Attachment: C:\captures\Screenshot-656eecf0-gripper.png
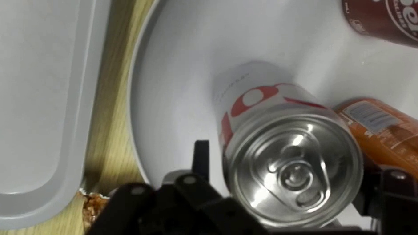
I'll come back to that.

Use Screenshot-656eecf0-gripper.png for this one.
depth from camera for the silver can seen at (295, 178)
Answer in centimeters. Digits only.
14.1

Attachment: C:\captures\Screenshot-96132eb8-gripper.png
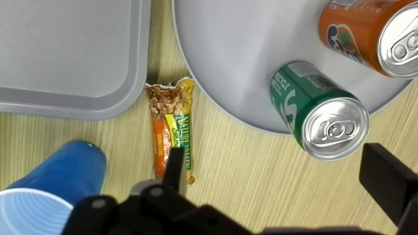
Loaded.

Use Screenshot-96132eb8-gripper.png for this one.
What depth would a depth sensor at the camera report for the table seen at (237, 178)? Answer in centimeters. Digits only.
38.6

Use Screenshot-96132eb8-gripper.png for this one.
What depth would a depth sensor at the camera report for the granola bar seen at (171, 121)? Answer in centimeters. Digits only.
32.3

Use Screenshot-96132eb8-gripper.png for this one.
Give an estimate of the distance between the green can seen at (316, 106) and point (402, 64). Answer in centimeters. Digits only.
6.6

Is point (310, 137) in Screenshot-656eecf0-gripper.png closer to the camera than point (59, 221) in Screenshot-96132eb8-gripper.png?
yes

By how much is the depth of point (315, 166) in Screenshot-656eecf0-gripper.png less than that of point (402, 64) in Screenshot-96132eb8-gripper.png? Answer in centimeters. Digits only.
9.0

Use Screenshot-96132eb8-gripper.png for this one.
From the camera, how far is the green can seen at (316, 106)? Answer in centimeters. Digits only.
23.8

